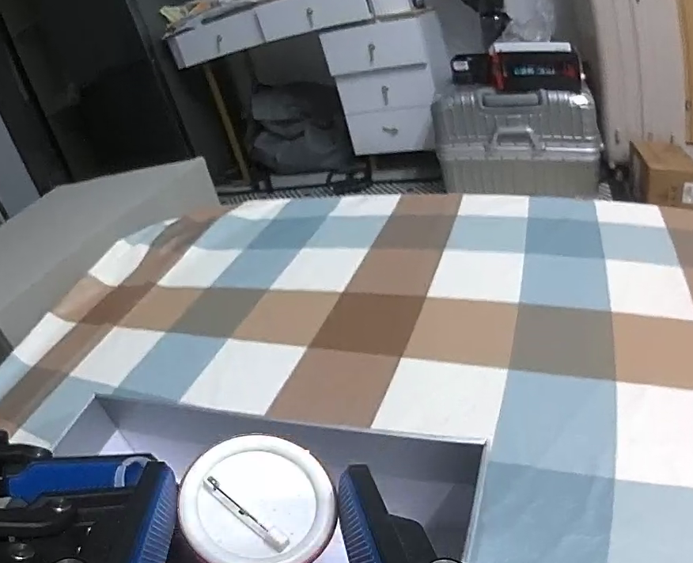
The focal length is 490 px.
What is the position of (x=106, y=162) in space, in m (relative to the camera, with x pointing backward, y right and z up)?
(-2.154, -1.149, 0.622)

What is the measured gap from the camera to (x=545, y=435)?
0.216m

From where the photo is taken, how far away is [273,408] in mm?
270

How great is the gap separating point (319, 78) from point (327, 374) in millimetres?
1933

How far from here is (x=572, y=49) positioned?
1.068 metres

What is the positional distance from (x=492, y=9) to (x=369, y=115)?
62.5 cm

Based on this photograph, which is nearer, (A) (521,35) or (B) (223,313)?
(B) (223,313)

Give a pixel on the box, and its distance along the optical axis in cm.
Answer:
(444, 458), 15.8 cm

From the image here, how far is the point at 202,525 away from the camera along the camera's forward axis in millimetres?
103

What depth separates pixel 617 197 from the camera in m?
1.301

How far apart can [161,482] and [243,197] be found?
6.482 feet

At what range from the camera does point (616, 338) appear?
0.855ft

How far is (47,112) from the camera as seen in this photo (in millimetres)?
2089

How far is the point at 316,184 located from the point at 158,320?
1.494 m

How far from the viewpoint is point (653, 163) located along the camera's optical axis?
1.091 m

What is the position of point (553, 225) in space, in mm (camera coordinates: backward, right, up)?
(-384, 175, 51)

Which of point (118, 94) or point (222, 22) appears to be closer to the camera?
point (222, 22)

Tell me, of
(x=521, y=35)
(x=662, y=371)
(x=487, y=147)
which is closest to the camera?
(x=662, y=371)
